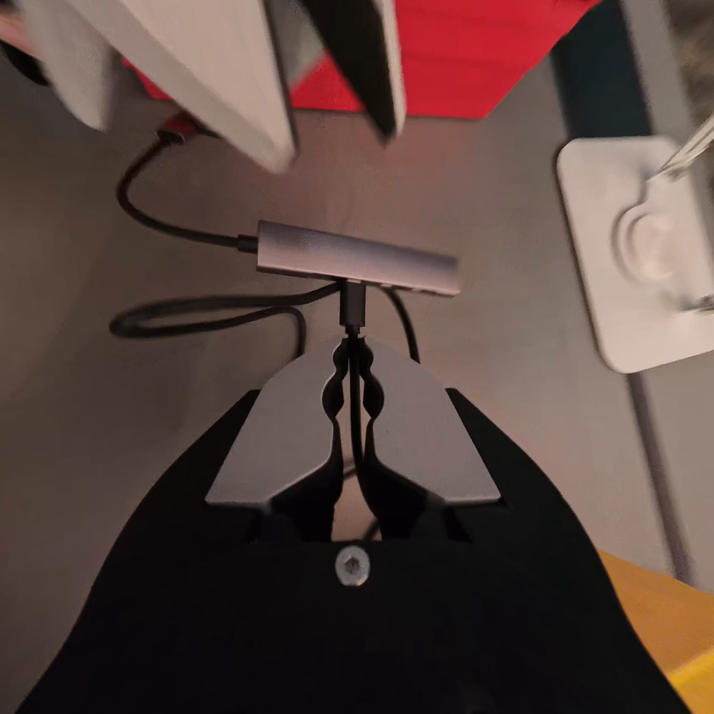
Query: How far back from the lens is the point at (487, 381) (cm)? A rough figure will do. Leave out the unit.
Result: 25
Query: How far back from the lens is the point at (443, 148) (cm)? A rough figure will do. Leave out the unit.
Result: 26
Query: How far back from the lens is the point at (600, 327) (cm)? A rough figure will do. Leave out the unit.
Result: 27
